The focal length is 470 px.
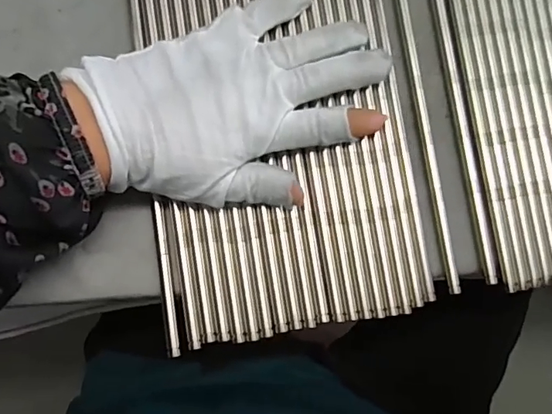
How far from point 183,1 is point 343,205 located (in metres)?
0.15

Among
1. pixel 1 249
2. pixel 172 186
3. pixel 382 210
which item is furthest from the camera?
pixel 382 210

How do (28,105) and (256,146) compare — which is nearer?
(28,105)

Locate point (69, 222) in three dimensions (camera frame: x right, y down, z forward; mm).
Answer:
(-92, 7, 227)

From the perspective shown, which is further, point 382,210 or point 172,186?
point 382,210

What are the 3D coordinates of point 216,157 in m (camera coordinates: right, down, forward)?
(-0.028, -0.024, 0.243)

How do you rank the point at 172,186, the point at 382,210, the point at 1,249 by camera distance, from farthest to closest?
the point at 382,210 > the point at 172,186 > the point at 1,249

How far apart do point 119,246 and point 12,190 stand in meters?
0.08

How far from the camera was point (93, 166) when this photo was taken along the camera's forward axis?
224mm

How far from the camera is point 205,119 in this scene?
0.24 meters

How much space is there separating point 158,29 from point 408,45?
14.9 cm

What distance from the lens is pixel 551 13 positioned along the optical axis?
0.969ft

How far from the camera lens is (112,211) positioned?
0.914 feet

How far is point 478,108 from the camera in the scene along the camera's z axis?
28.3 centimetres

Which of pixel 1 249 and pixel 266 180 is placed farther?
pixel 266 180

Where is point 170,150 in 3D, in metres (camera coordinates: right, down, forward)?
(-0.050, -0.027, 0.238)

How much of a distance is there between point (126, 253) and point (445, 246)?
0.607ft

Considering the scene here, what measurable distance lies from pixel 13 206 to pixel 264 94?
0.13 metres

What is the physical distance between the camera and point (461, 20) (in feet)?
0.97

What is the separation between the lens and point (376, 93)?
11.21 inches

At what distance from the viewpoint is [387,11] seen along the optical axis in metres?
0.29

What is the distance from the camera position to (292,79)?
10.30 inches

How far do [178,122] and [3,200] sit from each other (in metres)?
0.08
